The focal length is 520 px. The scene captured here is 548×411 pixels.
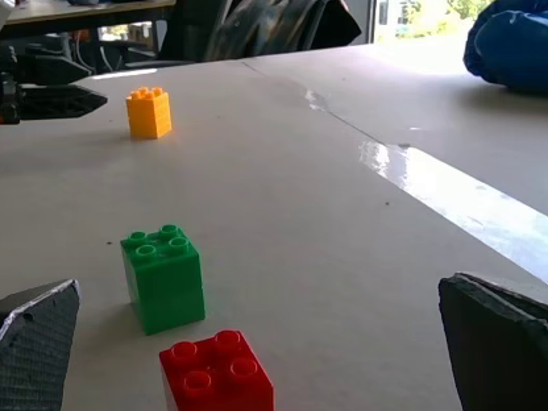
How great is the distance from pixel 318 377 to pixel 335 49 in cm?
71.4

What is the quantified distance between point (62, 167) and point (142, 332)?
0.244 meters

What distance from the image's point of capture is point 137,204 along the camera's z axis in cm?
36.2

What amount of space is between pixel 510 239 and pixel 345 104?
0.296m

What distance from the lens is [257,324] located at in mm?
243

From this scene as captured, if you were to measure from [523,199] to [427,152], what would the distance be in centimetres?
9.7

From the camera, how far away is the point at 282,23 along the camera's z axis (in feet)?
3.565

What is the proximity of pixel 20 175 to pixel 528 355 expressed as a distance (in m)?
0.428

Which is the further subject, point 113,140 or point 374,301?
point 113,140

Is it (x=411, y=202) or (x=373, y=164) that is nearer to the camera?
(x=411, y=202)

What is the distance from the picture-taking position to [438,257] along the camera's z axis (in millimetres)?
291

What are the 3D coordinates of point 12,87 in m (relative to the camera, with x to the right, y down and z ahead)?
(-0.221, -0.100, 0.423)

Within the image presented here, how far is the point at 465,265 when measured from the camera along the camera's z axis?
284mm

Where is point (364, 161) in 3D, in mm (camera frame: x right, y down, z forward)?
(69, -34, 419)

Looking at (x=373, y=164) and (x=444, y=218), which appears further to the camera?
(x=373, y=164)

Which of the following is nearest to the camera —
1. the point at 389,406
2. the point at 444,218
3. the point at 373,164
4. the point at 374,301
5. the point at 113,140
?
the point at 389,406

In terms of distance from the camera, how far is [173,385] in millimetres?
162

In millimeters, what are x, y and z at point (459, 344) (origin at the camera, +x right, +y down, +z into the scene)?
(33, 25, 95)

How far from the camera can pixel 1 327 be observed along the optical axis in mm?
70

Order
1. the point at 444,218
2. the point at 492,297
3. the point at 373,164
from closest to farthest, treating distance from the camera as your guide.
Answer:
the point at 492,297 → the point at 444,218 → the point at 373,164

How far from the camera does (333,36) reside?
108.6 centimetres

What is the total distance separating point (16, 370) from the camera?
0.069 meters

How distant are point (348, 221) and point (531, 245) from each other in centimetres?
10.1
